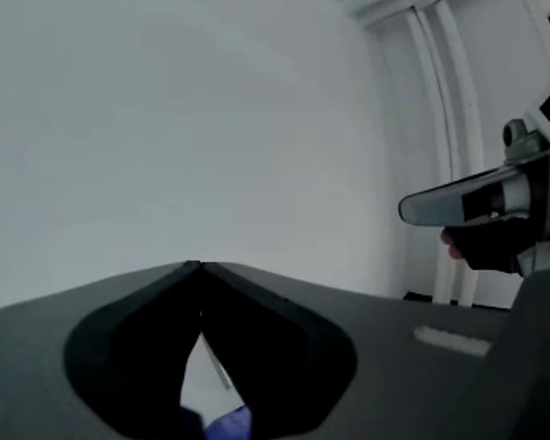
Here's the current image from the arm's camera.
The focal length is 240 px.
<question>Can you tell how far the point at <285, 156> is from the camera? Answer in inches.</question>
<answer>31.1 in</answer>
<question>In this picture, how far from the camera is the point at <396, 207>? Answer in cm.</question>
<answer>150.1 cm</answer>
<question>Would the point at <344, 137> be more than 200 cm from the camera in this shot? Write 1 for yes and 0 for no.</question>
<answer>0</answer>
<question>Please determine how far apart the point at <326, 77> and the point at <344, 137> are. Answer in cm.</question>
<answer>27.3 cm</answer>
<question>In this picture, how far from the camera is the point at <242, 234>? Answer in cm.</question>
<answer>69.4 cm</answer>
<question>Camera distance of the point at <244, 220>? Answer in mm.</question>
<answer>693 mm</answer>
